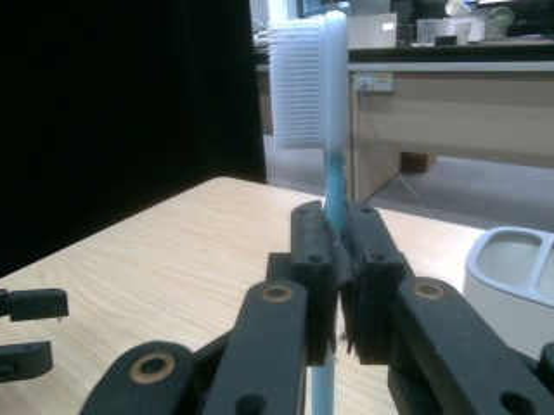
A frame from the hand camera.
1. closest to cam between the light-blue plastic toothbrush located at x=324, y=130 and the spot at x=225, y=31?
The light-blue plastic toothbrush located at x=324, y=130
2. closest to cam between the spot at x=167, y=322 and the spot at x=213, y=57?
The spot at x=167, y=322
3. closest to cam between the spot at x=494, y=184 and the spot at x=236, y=101?
The spot at x=236, y=101
4. closest to cam between the spot at x=374, y=201 and the spot at x=425, y=303?
The spot at x=425, y=303
5. What is the true 3D distance from the spot at x=225, y=31 to the spot at x=425, y=303? Roughly is fine.
1.5m
6. Judging from the image, how far is the spot at x=374, y=201 from the light-blue plastic toothbrush located at x=324, y=130? Roughly is fine.
2.0m
7. What is the direct line distance between the spot at x=494, y=184 and the spot at x=236, y=101? Roughly is fine.
1.5m
